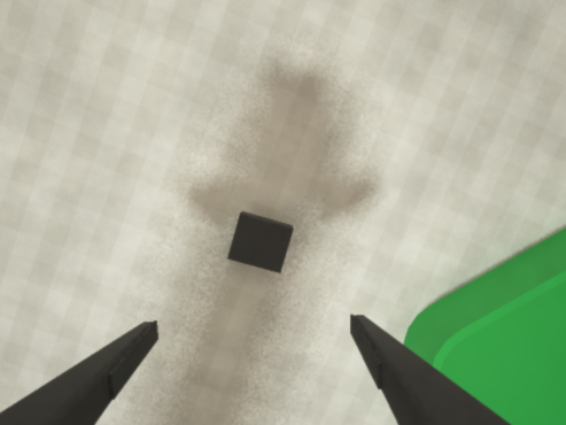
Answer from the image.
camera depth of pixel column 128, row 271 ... 233mm
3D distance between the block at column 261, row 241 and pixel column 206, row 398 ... 156mm
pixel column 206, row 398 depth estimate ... 247mm
